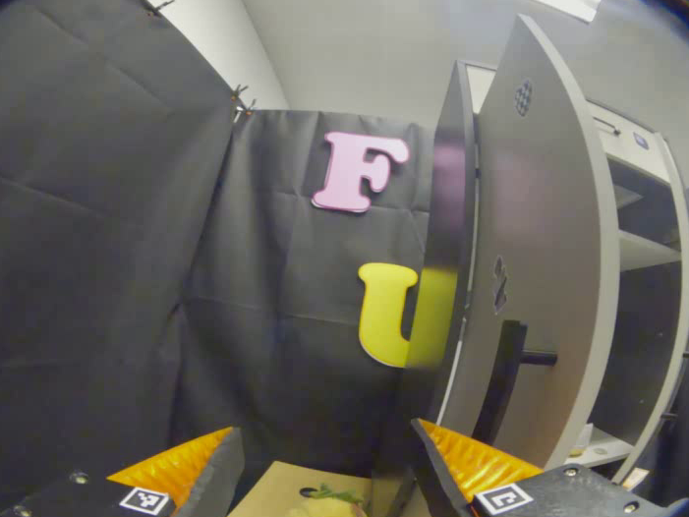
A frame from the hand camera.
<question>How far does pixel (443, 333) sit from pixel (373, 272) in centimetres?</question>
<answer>60.5</answer>
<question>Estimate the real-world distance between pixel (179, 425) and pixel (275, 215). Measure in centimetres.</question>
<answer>93.4</answer>
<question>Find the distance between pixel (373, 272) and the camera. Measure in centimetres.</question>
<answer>103.4</answer>
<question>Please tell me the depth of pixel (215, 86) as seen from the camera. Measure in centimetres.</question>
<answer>105.2</answer>
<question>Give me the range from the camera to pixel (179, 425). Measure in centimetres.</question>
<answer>84.1</answer>
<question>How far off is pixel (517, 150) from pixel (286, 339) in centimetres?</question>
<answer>90.8</answer>
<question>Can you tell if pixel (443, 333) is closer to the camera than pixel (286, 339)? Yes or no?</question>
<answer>Yes</answer>
